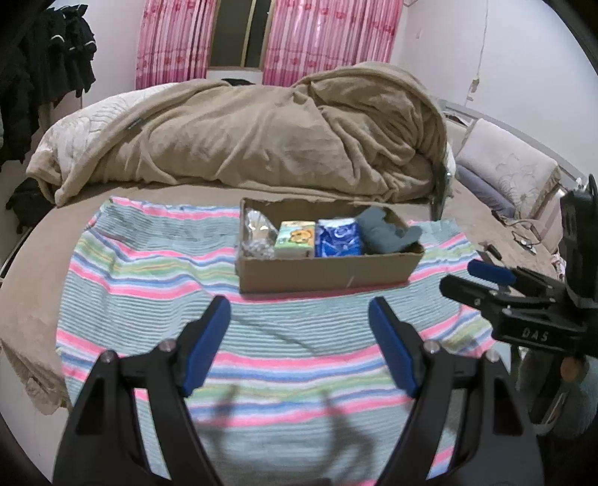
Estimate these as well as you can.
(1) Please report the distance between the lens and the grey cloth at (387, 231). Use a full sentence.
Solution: Looking through the camera, the grey cloth at (387, 231) is about 30.5 centimetres away.
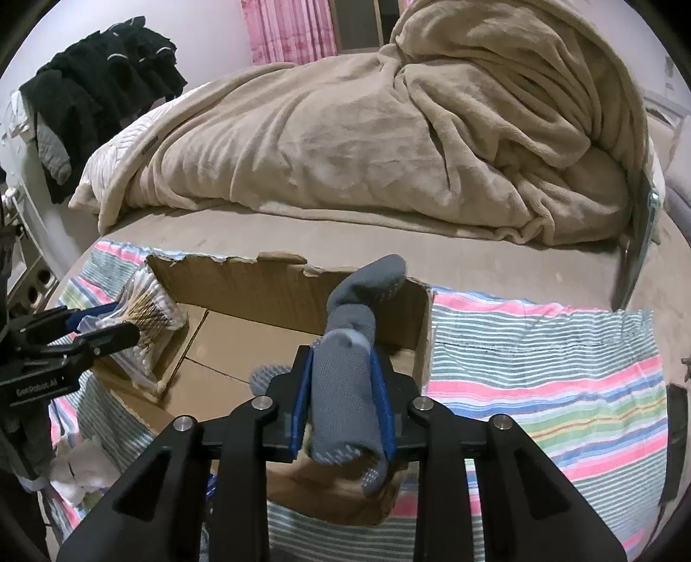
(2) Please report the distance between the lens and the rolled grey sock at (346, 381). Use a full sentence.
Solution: Looking through the camera, the rolled grey sock at (346, 381) is about 9.8 centimetres away.
